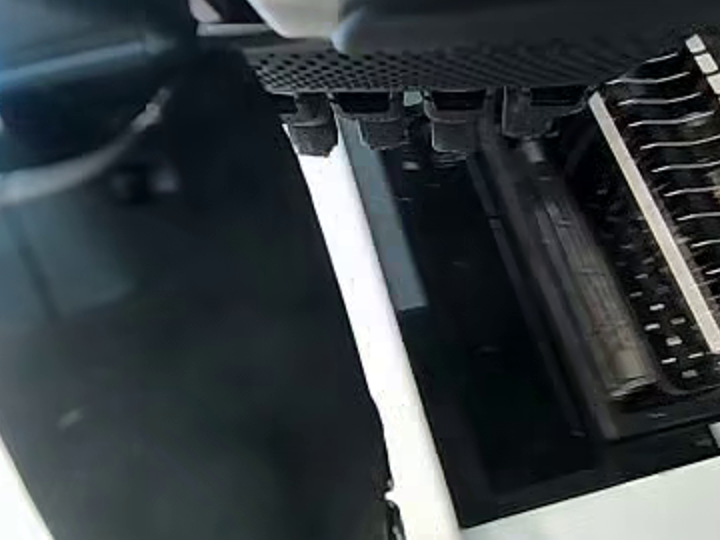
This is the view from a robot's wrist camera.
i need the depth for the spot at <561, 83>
~85 mm

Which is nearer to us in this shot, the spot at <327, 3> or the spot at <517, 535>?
the spot at <327, 3>

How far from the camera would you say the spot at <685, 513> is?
~312 mm

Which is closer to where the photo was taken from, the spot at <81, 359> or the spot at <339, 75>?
the spot at <81, 359>

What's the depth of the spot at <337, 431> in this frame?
~68 mm

